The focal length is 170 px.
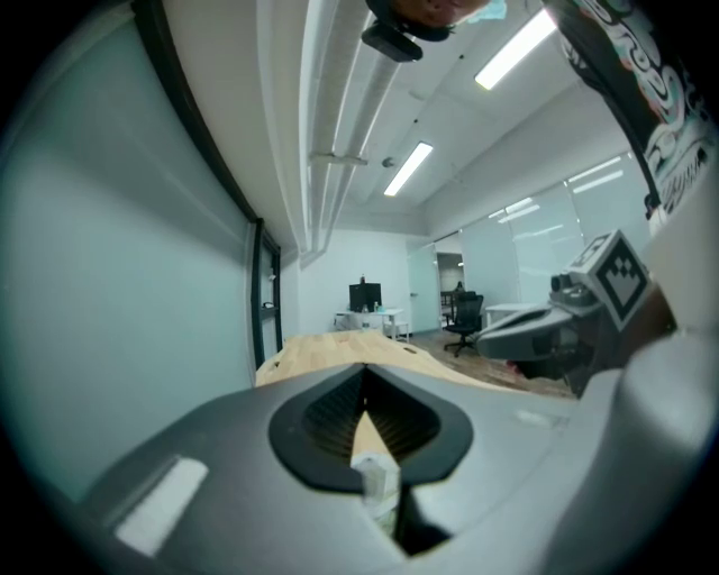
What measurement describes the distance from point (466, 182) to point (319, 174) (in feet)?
11.644

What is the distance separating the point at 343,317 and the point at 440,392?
345.8cm

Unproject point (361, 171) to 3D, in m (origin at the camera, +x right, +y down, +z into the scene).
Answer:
(0.010, -2.320, 3.178)

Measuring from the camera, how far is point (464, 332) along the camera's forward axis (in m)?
2.480

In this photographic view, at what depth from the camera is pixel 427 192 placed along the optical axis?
4.041 metres

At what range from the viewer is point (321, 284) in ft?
12.291

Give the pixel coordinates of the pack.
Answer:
[375, 481]

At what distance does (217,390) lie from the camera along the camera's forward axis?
2.318 feet

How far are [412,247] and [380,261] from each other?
109.3 cm

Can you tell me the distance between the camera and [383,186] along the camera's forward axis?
3.779 m

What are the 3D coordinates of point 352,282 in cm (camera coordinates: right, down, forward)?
(-19.9, 1.5, 393.2)

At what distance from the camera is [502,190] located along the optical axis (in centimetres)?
234.3

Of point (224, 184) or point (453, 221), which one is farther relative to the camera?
point (453, 221)

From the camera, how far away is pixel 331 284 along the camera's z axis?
3801mm

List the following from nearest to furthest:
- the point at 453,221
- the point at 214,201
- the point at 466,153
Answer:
the point at 214,201 → the point at 466,153 → the point at 453,221

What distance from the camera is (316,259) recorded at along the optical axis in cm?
380.1

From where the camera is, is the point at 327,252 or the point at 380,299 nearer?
the point at 380,299

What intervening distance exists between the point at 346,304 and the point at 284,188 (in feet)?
9.587
